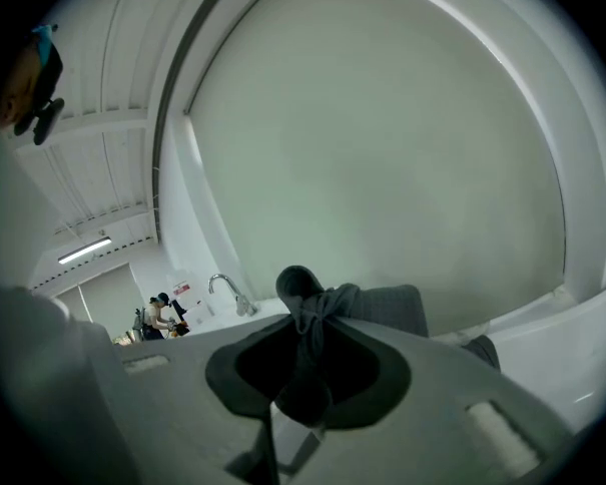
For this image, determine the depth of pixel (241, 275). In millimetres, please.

1017

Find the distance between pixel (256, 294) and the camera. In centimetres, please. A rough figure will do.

103

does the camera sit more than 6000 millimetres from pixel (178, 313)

No.

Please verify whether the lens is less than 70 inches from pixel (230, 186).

Yes.

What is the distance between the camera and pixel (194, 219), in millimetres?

948

